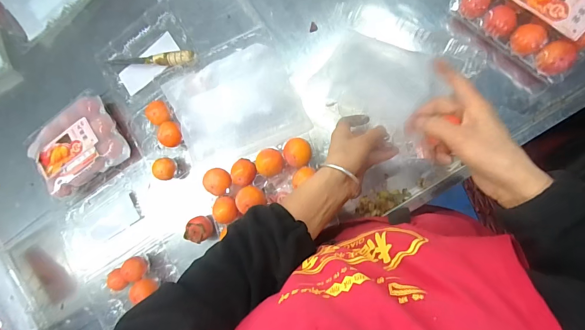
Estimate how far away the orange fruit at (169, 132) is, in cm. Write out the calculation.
Edge pixels: (169, 120), (169, 147)
True size parallel to the image plane ≈ 5.0 cm
Apparent size = 147 − 120 = 27 px
Focal length ≈ 330 px
Distance from the camera = focal length × true size / apparent size = 330 × 5.0 / 27 = 61.1 cm
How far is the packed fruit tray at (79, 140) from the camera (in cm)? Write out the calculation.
Edge pixels: (37, 169), (115, 121)
True size parallel to the image plane ≈ 17.9 cm
Apparent size = √((115 − 37)² + (169 − 121)²) = 92 px
Distance from the camera = focal length × true size / apparent size = 330 × 17.9 / 92 = 64.2 cm
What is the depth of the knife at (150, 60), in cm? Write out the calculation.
Edge pixels: (107, 63), (194, 54)
True size parallel to the image plane ≈ 17.1 cm
Apparent size = √((194 − 107)² + (63 − 54)²) = 87 px
Distance from the camera = focal length × true size / apparent size = 330 × 17.1 / 87 = 64.9 cm
